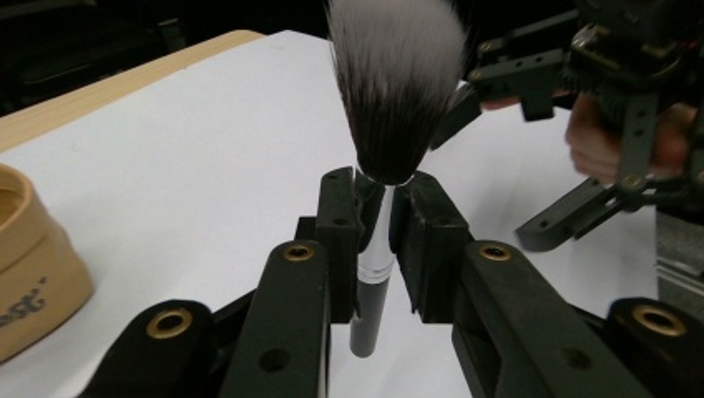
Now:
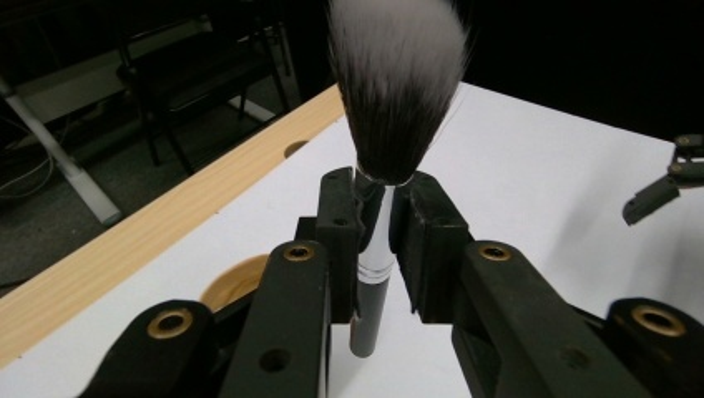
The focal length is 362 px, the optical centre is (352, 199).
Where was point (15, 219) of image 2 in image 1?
out of view
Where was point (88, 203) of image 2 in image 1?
out of view
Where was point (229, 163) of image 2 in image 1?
[46, 109]
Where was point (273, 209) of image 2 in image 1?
[78, 150]
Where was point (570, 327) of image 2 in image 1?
on the gripper
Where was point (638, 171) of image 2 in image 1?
[494, 119]
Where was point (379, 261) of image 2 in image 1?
moved
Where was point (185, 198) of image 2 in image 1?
out of view
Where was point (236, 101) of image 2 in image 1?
hidden
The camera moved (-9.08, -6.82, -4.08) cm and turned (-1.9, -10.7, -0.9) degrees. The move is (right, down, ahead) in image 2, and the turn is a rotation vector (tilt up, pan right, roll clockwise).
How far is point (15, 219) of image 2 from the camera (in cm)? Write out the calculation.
Match in image 1: out of view, so can't triangulate
Depth ≈ 129.8 cm
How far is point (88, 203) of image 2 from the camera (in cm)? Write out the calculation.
Match in image 1: out of view, so can't triangulate
Depth ≈ 128.6 cm
